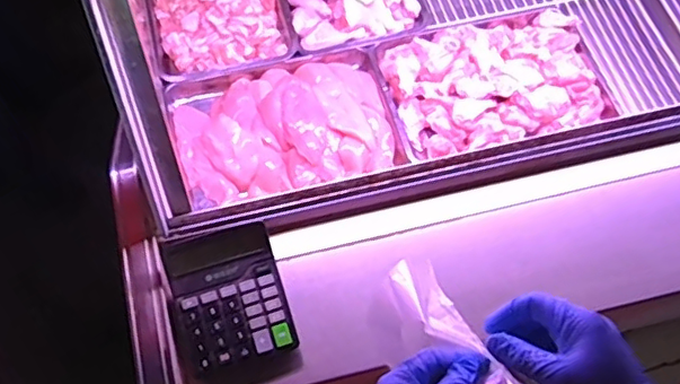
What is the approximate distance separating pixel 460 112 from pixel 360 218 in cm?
39.5

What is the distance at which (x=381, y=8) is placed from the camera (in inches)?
46.08

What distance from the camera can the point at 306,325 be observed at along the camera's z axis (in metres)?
0.714

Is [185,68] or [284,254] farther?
[185,68]

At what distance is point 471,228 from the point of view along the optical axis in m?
0.788

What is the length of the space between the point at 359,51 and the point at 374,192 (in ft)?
1.496

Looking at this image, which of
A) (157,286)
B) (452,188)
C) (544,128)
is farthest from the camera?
(544,128)

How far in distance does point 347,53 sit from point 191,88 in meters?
0.288

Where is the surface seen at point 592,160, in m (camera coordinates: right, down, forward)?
(0.313, -0.038, 0.814)

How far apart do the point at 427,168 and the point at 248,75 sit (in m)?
0.480

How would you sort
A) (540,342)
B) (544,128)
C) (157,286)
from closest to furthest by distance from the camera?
(540,342) → (157,286) → (544,128)

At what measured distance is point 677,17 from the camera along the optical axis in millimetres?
1316

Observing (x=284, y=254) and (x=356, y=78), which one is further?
(x=356, y=78)

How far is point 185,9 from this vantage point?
46.11 inches

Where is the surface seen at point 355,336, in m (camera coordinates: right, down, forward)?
(0.017, 0.162, 0.723)

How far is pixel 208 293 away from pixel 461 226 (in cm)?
31.2

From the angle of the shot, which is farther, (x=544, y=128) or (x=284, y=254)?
(x=544, y=128)

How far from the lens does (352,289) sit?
741 mm

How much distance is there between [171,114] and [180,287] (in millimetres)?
493

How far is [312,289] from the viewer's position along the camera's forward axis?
0.730 meters

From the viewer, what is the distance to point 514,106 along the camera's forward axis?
1.071 m

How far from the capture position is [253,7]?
118.3 cm

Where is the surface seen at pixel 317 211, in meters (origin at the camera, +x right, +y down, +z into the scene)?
(-0.027, 0.023, 0.755)
